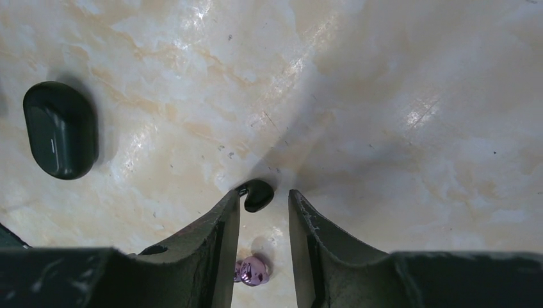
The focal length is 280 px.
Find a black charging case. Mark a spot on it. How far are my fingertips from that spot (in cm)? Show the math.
Where the fingertips would meet: at (264, 194), depth: about 14.9 cm
Black charging case: at (59, 111), depth: about 15.9 cm
Forward = object depth - fingertip depth = 15.9 - 14.9 = 1.0 cm
Right of the fingertips: about -11.9 cm
Down from the fingertips: about -4.6 cm
Total distance = sqrt(forward^2 + right^2 + down^2) = sqrt(1.0^2 + (-11.9)^2 + (-4.6)^2) = 12.8 cm
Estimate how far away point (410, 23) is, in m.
0.10
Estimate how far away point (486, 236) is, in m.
0.13
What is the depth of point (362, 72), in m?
0.12
